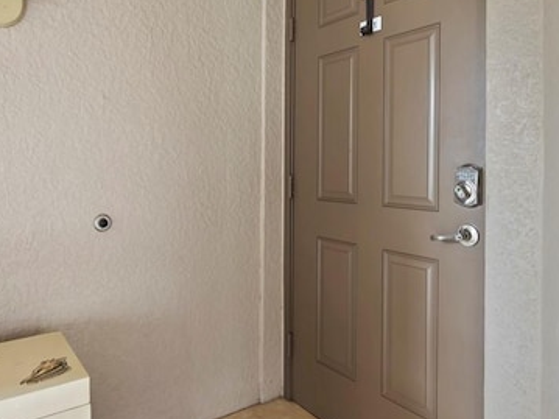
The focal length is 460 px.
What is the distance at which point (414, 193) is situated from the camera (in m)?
1.70

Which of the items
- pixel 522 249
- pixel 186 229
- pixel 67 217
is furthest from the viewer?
pixel 186 229

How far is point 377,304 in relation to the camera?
1884 mm

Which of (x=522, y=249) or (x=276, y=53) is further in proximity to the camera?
(x=276, y=53)

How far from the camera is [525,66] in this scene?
1.30m

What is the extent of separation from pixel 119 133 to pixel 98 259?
49cm

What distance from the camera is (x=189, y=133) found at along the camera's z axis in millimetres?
1887

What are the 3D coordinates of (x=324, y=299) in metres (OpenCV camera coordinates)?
(0.19, 0.39, 2.11)

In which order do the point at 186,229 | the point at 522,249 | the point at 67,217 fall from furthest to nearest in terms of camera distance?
the point at 186,229 > the point at 67,217 > the point at 522,249

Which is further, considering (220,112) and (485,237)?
(220,112)

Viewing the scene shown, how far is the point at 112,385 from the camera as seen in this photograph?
1804mm

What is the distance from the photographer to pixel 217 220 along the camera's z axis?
202cm

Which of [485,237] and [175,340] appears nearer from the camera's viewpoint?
[485,237]

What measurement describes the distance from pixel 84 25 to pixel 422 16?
4.02 feet

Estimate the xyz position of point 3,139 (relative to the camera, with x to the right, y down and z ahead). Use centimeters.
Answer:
(-93, -24, 147)

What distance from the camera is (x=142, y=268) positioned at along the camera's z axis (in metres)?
1.83

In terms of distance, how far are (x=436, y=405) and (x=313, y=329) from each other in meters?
0.62

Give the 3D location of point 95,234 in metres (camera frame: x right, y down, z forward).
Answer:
(-0.70, 0.09, 1.70)

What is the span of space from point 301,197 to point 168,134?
27.4 inches

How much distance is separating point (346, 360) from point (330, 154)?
86cm

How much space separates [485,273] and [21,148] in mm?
1562

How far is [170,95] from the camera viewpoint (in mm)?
1816

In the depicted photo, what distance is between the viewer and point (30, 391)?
1206mm
